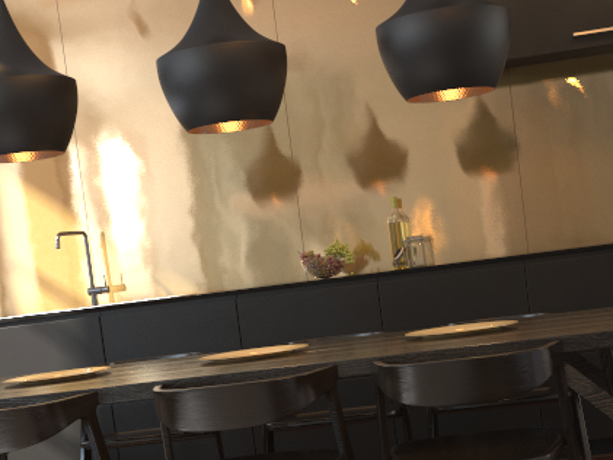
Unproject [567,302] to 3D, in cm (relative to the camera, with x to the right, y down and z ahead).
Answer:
(110, 30, 541)

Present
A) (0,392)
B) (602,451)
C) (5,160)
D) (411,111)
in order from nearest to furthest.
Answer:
1. (0,392)
2. (5,160)
3. (602,451)
4. (411,111)

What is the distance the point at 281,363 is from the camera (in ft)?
12.0

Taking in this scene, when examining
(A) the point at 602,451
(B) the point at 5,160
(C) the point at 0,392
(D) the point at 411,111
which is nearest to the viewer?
(C) the point at 0,392

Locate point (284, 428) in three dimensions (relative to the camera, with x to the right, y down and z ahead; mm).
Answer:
(-80, 724, 4654)

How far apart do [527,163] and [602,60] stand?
1.89ft

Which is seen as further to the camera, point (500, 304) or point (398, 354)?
point (500, 304)

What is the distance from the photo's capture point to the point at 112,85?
6486 mm

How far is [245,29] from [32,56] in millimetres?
709

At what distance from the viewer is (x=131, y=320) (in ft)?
18.8

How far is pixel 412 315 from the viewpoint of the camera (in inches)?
217

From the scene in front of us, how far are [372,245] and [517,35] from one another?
1.23 meters

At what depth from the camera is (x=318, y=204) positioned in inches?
248

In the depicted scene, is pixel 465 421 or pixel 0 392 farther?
pixel 465 421

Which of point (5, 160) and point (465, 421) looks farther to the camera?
point (465, 421)

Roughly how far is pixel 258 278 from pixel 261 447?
102cm

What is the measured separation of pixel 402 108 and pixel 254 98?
2343mm

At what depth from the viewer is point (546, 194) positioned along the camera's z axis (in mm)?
6128

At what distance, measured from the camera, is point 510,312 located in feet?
17.9

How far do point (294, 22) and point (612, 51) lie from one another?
150 centimetres

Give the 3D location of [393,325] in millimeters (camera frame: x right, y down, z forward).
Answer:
(376, 411, 5534)

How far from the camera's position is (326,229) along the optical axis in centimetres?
630

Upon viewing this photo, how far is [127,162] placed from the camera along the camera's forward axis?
6.47m
